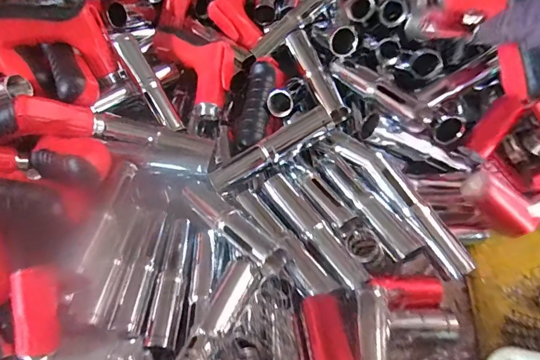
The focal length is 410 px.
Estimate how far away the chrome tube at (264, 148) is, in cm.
38.7
